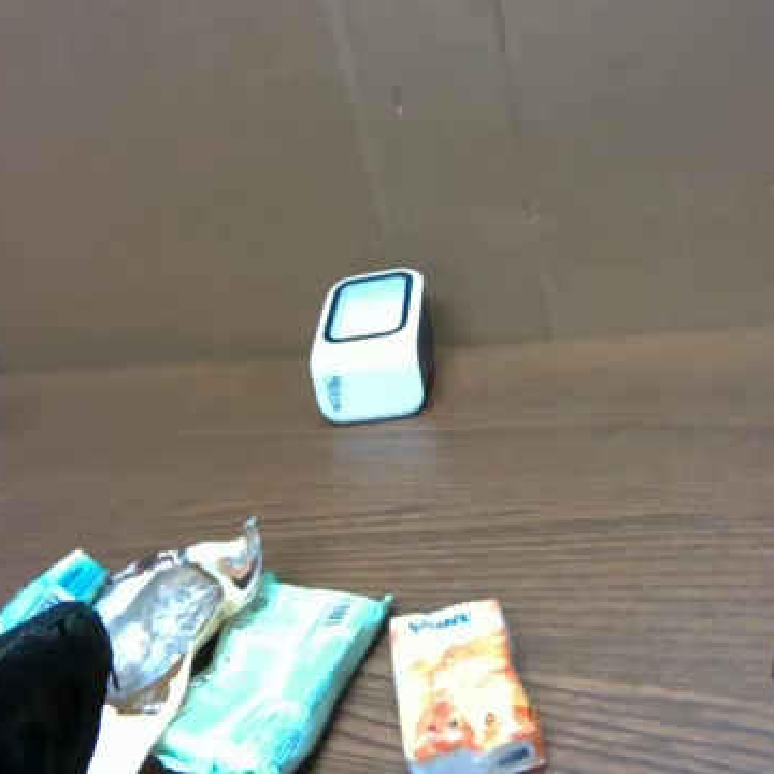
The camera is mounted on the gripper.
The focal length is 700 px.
Looking from the camera, where would a wedge on the orange packet at (469, 727) stop it from drifting sideways into the green wipes pack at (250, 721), right or left?
Answer: left
If the camera were pointing due north, would the green wipes pack be east or west of the orange packet at (469, 727)?
Answer: west
